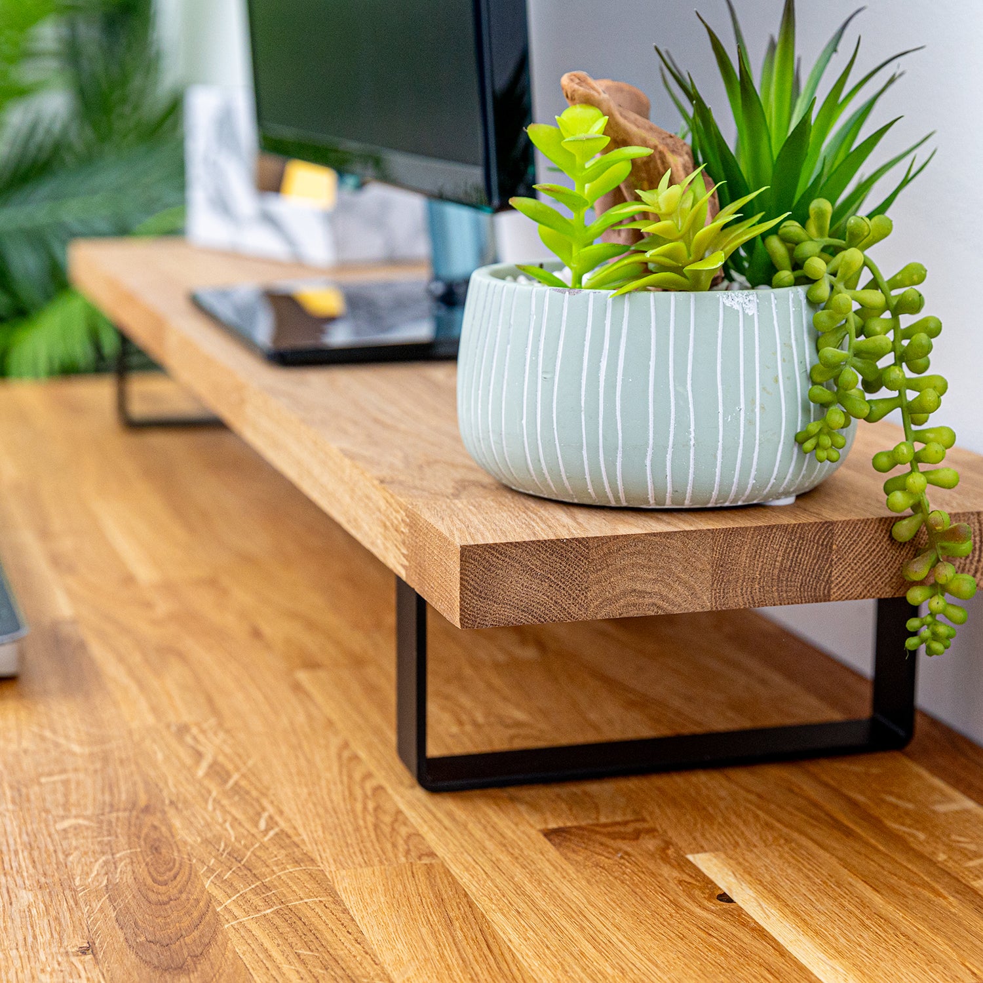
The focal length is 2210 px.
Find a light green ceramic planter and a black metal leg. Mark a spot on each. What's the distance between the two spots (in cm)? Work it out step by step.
Light green ceramic planter: at (637, 394), depth: about 80.8 cm
Black metal leg: at (648, 750), depth: about 94.6 cm
Offset across the image: about 14.7 cm
Depth offset = 94.6 - 80.8 = 13.8 cm
Distance = sqrt(offset across the image^2 + depth offset^2) = sqrt(14.7^2 + 13.8^2) = 20.2 cm
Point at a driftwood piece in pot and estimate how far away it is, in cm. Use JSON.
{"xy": [631, 135], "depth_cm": 82.6}
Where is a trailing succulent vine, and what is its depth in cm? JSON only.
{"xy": [870, 371], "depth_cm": 81.1}
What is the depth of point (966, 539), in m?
0.82
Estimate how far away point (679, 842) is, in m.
0.87
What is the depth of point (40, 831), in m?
0.87
